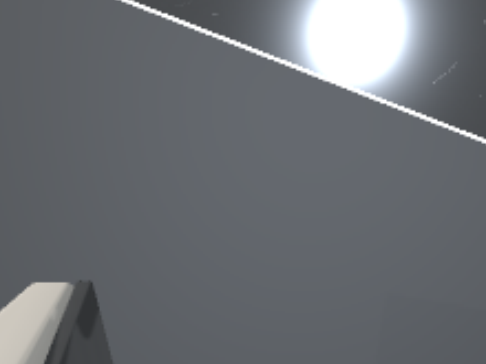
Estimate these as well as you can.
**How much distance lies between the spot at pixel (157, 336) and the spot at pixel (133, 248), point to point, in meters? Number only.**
0.032

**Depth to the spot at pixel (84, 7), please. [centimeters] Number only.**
21.2

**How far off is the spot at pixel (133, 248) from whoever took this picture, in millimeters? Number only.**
253

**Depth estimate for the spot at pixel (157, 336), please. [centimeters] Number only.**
27.2

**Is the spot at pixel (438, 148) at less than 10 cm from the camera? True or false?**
False

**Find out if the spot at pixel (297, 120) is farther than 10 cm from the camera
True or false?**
True

